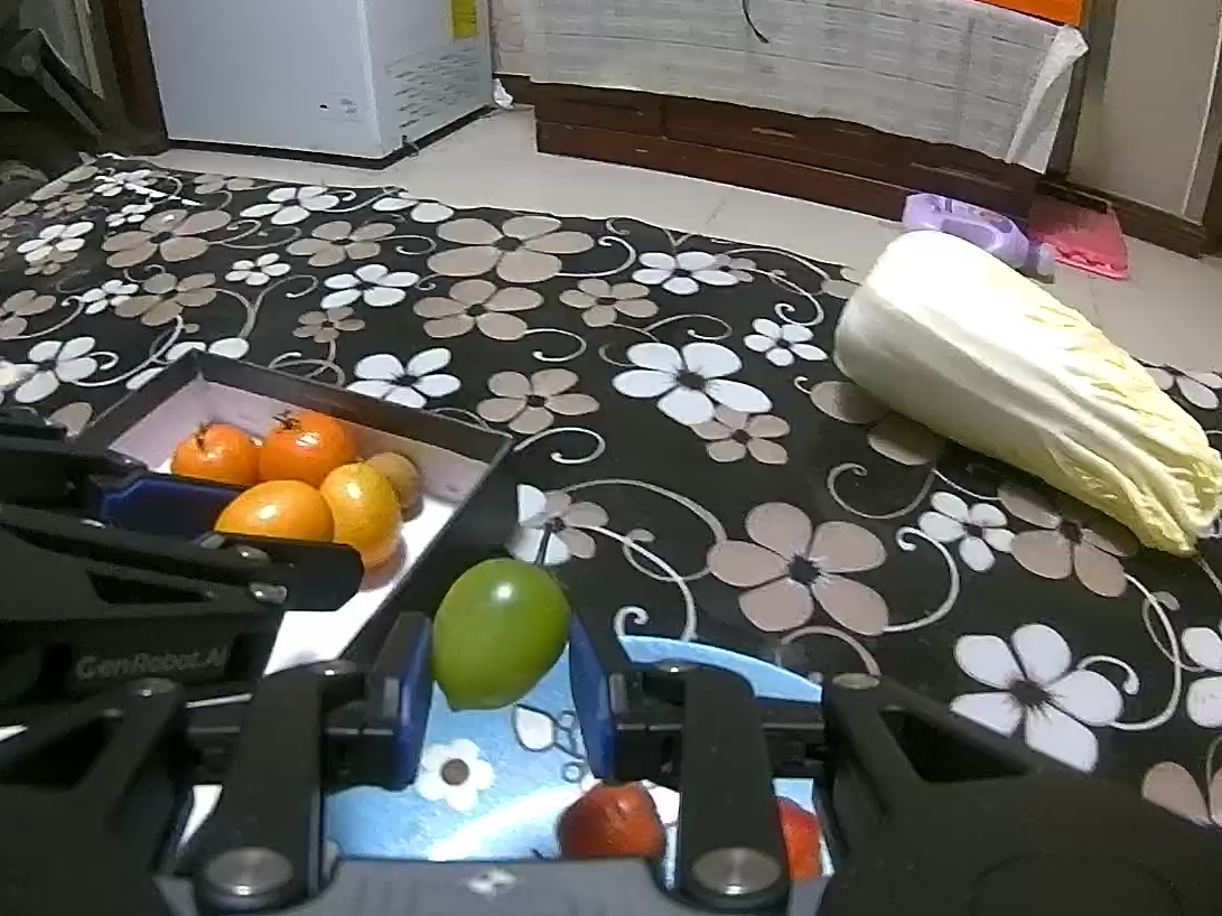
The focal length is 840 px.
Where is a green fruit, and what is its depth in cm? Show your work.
Position in the image: (503, 617)
Edge pixels: (501, 559), (501, 707)
Span in pixels = 707 - 559 = 148 px
Actual span ≈ 2.6 cm
Distance = focal length × actual span / span in pixels = 840 × 2.6 / 148 = 14.8 cm
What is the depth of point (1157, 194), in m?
1.499
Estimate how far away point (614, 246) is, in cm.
52.6
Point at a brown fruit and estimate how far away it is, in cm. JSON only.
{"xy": [608, 819], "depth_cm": 19.8}
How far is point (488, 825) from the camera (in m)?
0.225
